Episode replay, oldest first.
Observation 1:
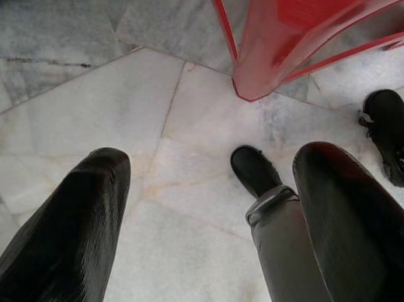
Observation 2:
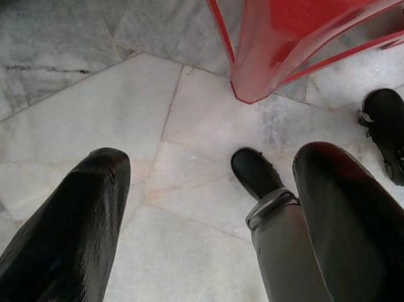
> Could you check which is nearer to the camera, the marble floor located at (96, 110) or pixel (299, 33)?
pixel (299, 33)
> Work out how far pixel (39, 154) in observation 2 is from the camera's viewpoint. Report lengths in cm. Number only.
67.6
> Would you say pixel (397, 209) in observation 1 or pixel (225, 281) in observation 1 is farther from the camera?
pixel (225, 281) in observation 1
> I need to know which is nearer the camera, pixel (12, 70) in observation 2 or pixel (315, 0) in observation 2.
pixel (315, 0) in observation 2
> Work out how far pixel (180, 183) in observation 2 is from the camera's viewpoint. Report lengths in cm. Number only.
65.7
